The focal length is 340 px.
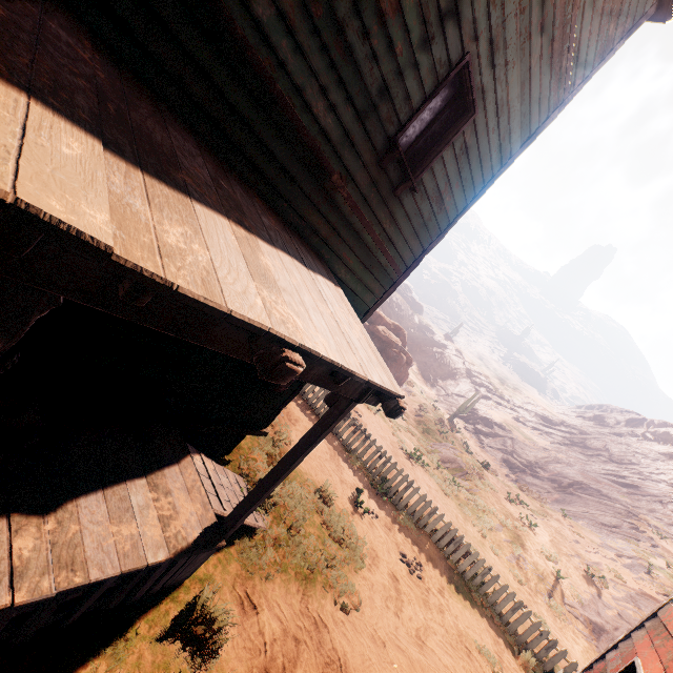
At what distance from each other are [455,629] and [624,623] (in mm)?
11980

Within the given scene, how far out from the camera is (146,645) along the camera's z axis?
136 inches

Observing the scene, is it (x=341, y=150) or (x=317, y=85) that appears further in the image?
(x=341, y=150)

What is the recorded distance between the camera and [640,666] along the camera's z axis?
131 inches

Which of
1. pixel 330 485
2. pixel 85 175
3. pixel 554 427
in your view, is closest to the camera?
pixel 85 175

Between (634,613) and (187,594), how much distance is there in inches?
773

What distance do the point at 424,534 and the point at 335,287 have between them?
951 centimetres

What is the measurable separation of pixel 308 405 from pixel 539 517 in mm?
16376

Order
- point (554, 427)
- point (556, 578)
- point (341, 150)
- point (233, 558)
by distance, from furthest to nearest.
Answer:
point (554, 427), point (556, 578), point (233, 558), point (341, 150)

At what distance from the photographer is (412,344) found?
5997 cm

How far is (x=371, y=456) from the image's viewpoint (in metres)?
11.6

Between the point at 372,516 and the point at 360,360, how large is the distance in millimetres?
8058

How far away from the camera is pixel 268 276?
7.02 feet

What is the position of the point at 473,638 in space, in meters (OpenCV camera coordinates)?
(3.12, 6.88, 7.66)

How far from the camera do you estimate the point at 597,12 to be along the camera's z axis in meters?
4.87

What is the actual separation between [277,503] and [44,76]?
6.88 m

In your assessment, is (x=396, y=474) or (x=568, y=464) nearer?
(x=396, y=474)

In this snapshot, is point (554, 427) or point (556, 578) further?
point (554, 427)

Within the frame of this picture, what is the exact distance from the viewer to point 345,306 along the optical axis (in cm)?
384

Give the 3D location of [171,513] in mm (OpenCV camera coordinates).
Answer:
(-1844, 1985, 3770)

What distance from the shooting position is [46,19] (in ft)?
5.49

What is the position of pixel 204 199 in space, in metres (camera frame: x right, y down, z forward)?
(-0.79, -0.83, 2.02)

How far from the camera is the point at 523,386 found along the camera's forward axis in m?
68.6
